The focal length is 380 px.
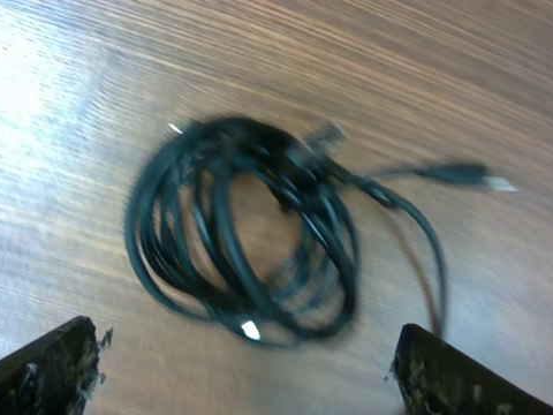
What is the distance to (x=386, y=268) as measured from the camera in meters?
0.200

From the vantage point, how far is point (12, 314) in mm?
169

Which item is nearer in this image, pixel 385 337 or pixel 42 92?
pixel 42 92

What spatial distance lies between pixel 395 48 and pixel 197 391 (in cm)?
20.2

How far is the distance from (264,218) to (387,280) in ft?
0.241

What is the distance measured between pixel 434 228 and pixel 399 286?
1.42 inches

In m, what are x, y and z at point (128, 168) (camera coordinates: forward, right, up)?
(0.176, -0.072, 0.019)

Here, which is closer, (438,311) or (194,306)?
(194,306)

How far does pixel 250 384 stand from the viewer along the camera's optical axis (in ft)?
0.623

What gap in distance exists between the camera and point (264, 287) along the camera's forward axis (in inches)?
7.34

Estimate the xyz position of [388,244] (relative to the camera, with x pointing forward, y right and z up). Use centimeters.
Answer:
(19.9, 5.8, -2.0)

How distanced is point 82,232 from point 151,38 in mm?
99

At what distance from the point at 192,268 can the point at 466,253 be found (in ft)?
0.475

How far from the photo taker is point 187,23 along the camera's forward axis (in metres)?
0.178

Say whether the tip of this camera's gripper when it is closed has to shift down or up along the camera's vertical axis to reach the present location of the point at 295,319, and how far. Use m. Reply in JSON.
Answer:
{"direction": "down", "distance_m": 0.023}

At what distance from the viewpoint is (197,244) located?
180 mm

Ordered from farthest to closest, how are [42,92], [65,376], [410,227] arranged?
1. [410,227]
2. [42,92]
3. [65,376]

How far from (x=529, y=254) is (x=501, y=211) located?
0.096 feet

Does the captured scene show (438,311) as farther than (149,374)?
Yes

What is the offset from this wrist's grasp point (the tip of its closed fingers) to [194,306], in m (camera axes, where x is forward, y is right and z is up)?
(0.089, -0.034, -0.015)

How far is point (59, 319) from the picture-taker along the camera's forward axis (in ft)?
0.567

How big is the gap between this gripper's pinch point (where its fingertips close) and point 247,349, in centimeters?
10.2

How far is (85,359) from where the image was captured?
0.289 feet

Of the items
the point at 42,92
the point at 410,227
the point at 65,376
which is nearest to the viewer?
the point at 65,376

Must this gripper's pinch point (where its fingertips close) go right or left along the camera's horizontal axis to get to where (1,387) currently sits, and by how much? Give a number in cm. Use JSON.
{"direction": "left", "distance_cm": 3.8}

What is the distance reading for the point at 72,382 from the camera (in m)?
0.082

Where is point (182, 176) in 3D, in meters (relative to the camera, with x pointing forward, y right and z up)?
(0.175, -0.045, 0.015)
